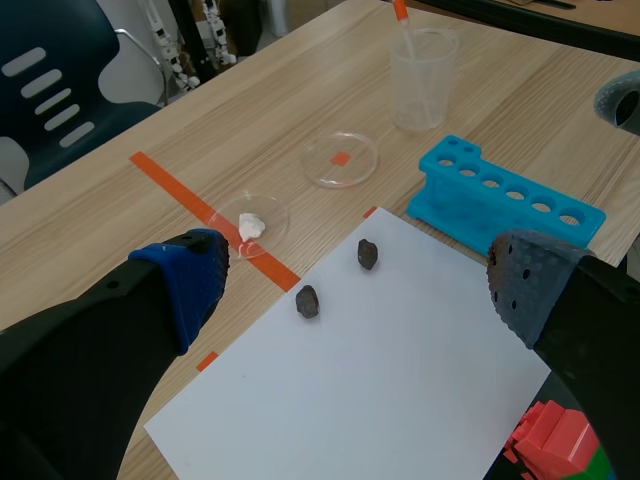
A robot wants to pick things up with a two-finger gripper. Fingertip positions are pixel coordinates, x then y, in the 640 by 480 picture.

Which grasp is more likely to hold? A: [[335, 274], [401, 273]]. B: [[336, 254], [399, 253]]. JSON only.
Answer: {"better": "B", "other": "slips"}

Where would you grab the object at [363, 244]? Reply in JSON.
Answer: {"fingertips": [[347, 258], [388, 258]]}

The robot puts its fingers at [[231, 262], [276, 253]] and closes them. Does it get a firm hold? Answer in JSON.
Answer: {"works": false, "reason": "misses"}

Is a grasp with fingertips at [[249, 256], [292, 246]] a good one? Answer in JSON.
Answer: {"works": false, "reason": "misses"}

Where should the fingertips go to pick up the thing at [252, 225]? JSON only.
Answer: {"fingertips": [[232, 232], [274, 225]]}

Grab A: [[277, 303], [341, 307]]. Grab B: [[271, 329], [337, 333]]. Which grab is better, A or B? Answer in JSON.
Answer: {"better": "A", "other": "misses"}

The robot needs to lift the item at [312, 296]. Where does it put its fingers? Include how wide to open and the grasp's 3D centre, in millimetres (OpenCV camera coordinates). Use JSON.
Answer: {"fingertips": [[286, 311], [329, 298]], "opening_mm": 41, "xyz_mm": [-14, 52, 354]}

